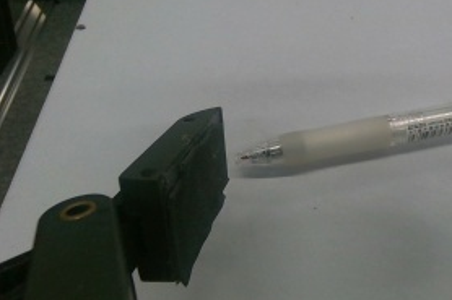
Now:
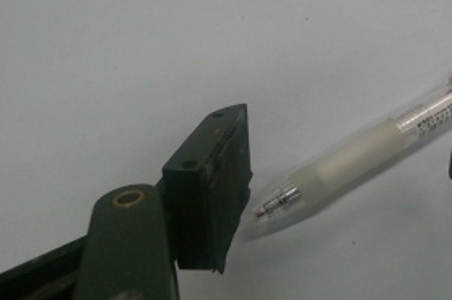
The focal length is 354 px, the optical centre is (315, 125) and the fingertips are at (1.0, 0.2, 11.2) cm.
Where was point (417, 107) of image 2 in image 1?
[415, 113]
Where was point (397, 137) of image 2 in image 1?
[386, 133]
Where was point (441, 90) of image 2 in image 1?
[447, 106]
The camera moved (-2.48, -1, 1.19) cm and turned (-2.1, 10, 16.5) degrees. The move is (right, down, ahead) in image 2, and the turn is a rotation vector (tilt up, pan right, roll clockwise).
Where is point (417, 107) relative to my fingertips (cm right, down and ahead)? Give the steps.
Same point in image 1: (415, 113)
Lens distortion: small
Corrected for the turn = (415, 113) rotated by (2.1, -10, -16.5) degrees = (343, 82)
Parallax in x = 343 - 417 = -74 px
Pixels from centre = 343 - 315 = 28 px
Depth = (focal length · move right - pixels from centre · move ahead) / parallax = (354 · (-2.48) - 28 · 1.19) / (-74) = (-877.92 - 33.32) / (-74) = -911.24 / (-74) = 12.3 cm
Right of the camera = (x - centre x) · depth / focal length = (417 - 315) · 12.3 / 354 = 3.5 cm
Down from the camera = (y - centre y) · depth / focal length = (107 - 125) · 12.3 / 354 = -0.6 cm
From the fingertips = (right, down, depth) - fingertips = (3.5, -0.6, 12.3) - (1.0, 0.2, 11.2) = (2.5, -0.8, 1.1) cm
Would closing now pinch that exact spot? maybe
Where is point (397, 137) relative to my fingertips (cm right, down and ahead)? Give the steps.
Same point in image 1: (386, 133)
Lens distortion: small
Corrected for the turn = (386, 133) rotated by (2.1, -10, -16.5) degrees = (322, 109)
Parallax in x = 322 - 397 = -75 px
Pixels from centre = 322 - 315 = 7 px
Depth = (focal length · move right - pixels from centre · move ahead) / parallax = (354 · (-2.48) - 7 · 1.19) / (-75) = (-877.92 - 8.33) / (-75) = -886.25 / (-75) = 11.8 cm
Right of the camera = (x - centre x) · depth / focal length = (397 - 315) · 11.8 / 354 = 2.7 cm
Down from the camera = (y - centre y) · depth / focal length = (137 - 125) · 11.8 / 354 = 0.4 cm
From the fingertips = (right, down, depth) - fingertips = (2.7, 0.4, 11.8) - (1.0, 0.2, 11.2) = (1.7, 0.2, 0.6) cm
Would closing now pinch that exact spot? maybe
